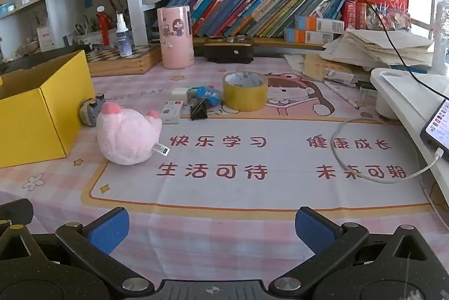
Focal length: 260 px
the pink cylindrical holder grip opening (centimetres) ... 8
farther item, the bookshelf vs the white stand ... bookshelf
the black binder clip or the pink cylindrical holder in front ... black binder clip
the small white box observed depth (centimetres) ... 41
